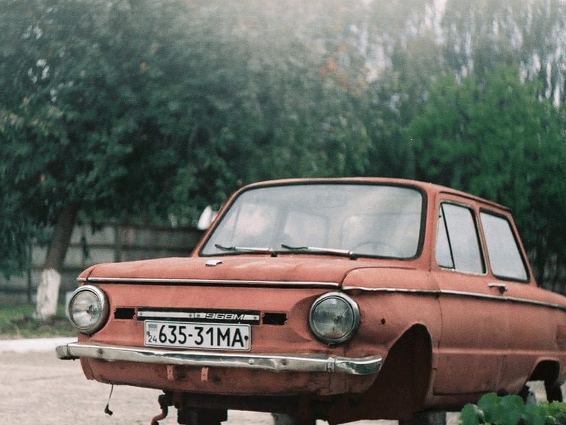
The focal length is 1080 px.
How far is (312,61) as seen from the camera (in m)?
19.8

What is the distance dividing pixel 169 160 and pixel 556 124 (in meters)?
19.8

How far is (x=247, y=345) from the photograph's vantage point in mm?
5105

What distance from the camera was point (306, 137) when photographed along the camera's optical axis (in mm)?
21162

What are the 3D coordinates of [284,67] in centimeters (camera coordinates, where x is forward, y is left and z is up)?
(1902, -2, 255)

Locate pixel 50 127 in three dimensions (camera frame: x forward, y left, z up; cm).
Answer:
(1746, 381, 140)

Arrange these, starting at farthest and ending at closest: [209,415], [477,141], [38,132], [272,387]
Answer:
[477,141]
[38,132]
[209,415]
[272,387]

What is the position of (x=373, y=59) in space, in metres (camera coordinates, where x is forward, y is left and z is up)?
(32.94, -2.73, 4.64)

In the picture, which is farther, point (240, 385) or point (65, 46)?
point (65, 46)

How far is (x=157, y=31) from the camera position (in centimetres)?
1839

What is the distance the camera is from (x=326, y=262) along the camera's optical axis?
5.37 meters

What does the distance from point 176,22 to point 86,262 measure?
33.3ft

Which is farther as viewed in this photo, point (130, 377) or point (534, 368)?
point (534, 368)

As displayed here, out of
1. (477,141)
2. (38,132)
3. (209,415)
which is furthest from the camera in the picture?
(477,141)

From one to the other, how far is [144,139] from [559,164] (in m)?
18.8

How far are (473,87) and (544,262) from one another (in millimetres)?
6293

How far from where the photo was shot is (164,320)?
5.35m

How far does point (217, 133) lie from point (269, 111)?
1.15m

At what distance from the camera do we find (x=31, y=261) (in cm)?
2571

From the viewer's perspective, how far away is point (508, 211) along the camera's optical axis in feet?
25.5

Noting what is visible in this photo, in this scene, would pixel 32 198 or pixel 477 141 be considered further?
pixel 477 141

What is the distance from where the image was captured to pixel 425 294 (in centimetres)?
557

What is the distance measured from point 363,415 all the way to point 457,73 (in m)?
35.2
